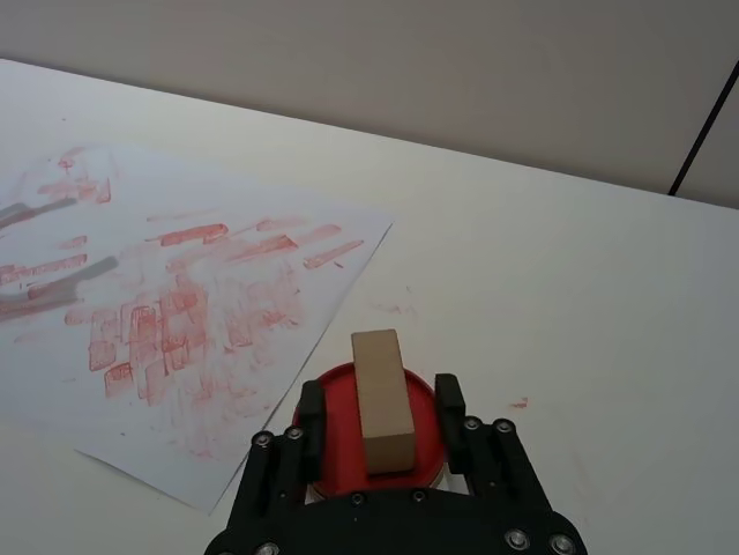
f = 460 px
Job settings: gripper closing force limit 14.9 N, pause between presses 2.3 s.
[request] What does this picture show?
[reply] A black gripper is positioned around a tan rectangular block resting on a round red pad, beside a white sheet of paper covered in red marks on a white table.
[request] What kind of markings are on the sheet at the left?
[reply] It has smudged red rectangular prints and streaks, along with a few grey strokes.
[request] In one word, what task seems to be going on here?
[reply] Stamping
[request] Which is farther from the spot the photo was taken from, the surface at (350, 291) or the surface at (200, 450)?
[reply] surface at (350, 291)
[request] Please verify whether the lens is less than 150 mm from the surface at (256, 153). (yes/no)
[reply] No.
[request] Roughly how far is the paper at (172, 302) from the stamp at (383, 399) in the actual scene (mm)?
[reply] 149
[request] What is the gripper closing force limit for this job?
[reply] The gripper closing force limit is 14.9 N.
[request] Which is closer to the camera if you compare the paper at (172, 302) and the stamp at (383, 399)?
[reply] stamp
